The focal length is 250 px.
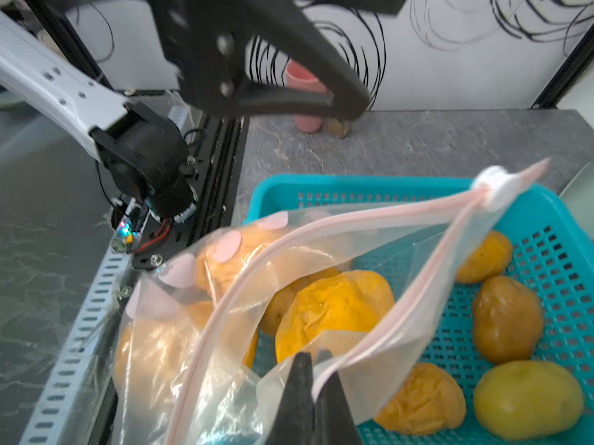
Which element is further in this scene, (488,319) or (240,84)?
(488,319)

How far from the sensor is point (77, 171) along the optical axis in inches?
18.37

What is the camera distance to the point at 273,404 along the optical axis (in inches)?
3.57

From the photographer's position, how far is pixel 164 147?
0.30 meters

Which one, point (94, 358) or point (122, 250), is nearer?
point (94, 358)

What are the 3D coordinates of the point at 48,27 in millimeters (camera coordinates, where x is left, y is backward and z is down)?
(451, -482, -332)

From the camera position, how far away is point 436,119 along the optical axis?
19.80 inches

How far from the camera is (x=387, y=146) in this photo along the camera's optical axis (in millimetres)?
467

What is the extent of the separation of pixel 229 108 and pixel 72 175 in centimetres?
49.4

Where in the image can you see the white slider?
(496, 184)

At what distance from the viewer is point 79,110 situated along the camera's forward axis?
0.27 m

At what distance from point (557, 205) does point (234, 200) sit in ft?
1.39

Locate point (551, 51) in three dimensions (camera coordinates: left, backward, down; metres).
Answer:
(-0.527, -0.479, -0.328)

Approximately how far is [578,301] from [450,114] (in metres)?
0.40

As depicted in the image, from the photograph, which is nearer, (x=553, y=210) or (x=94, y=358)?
(x=553, y=210)

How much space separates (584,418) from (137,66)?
33.33 inches

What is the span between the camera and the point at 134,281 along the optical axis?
35.2cm

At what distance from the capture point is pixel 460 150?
452 mm
